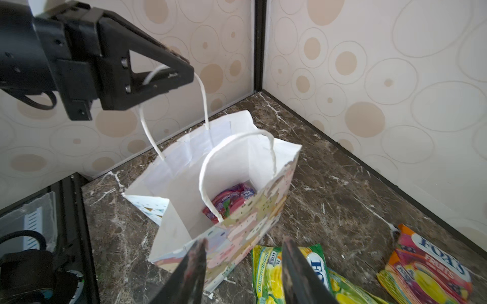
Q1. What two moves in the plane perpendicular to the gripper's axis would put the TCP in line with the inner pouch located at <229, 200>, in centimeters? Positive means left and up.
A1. [2.9, -18.4]

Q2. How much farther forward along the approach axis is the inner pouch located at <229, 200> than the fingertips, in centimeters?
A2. 23.9

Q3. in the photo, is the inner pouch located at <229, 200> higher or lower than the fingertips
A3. higher

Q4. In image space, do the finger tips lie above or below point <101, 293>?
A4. above

